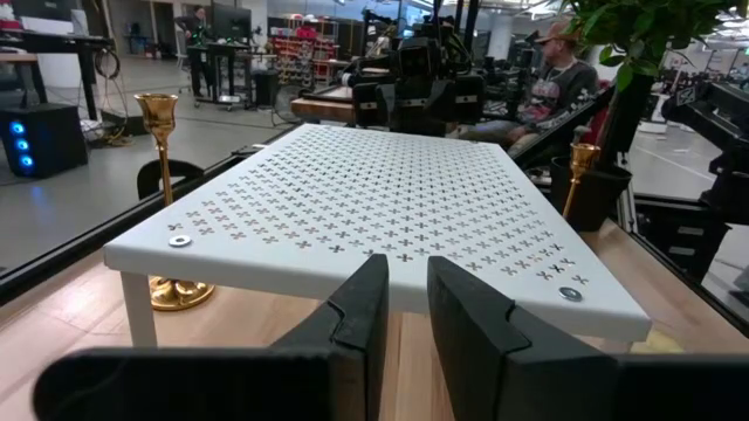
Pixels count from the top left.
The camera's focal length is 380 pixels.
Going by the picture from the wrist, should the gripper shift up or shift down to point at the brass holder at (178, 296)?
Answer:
Down.
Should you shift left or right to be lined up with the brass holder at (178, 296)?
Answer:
Left.
